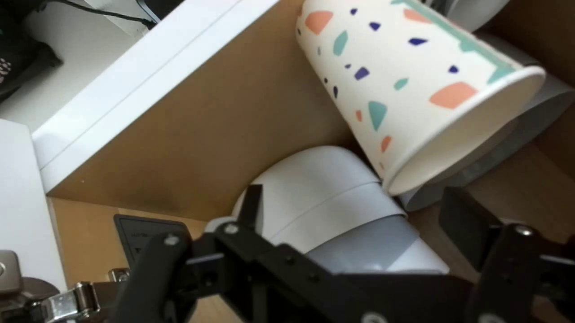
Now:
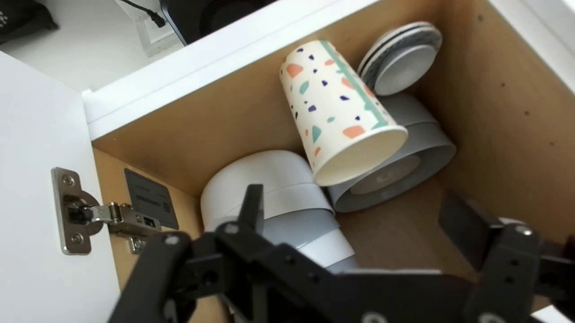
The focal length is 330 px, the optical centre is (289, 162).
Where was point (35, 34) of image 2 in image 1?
[42, 74]
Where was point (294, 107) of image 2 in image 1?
[328, 80]
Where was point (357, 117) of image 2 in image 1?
[453, 68]
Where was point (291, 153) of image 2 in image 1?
[333, 147]
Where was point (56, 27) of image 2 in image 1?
[60, 62]
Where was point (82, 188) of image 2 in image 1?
[24, 274]
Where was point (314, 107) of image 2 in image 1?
[365, 71]
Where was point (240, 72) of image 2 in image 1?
[236, 43]
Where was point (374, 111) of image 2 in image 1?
[482, 52]
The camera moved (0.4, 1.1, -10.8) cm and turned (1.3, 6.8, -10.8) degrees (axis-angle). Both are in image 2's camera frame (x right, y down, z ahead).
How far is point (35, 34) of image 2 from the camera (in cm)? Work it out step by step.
In image 1: (42, 74)
Lens distortion: small
Without the rotation = (42, 74) rotated by (-1.3, -6.8, 10.8) degrees = (0, 21)
Shift in x = 0 − 35 = -35 px
Pixels from centre = 0 − 289 = -289 px
Depth = (focal length × move right − pixels from centre × move ahead) ÷ shift = (330 × 0.4 − (-289) × (-10.8)) ÷ (-35) = (132 − 3121.2) ÷ (-35) = -2989.2 ÷ (-35) = 85.4 cm
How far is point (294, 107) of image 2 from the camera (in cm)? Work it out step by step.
In image 1: (328, 80)
Lens distortion: small
Without the rotation = (328, 80) rotated by (-1.3, -6.8, 10.8) degrees = (303, 94)
Shift in y = 94 − 107 = -13 px
Pixels from centre = 94 − 162 = -68 px
Depth = (focal length × move down − pixels from centre × move ahead) ÷ shift = (330 × 1.1 − (-68) × (-10.8)) ÷ (-13) = (363 − 734.4) ÷ (-13) = -371.4 ÷ (-13) = 28.6 cm
